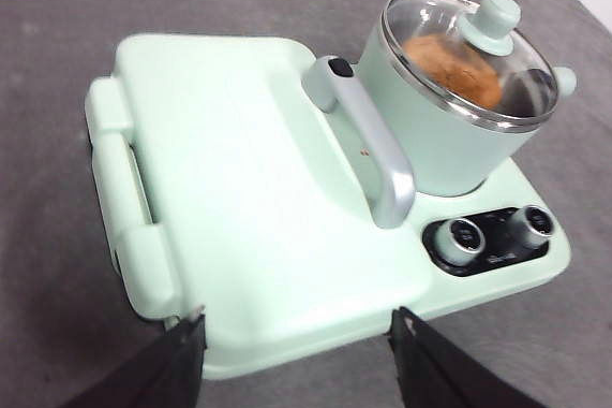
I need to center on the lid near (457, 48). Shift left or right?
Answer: For alignment with the lid near (457, 48), the direction of travel is right.
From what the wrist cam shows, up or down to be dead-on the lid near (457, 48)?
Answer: Going by the hand-eye camera, the hand must shift toward the lid near (457, 48) up.
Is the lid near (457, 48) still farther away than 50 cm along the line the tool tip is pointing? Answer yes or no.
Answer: No
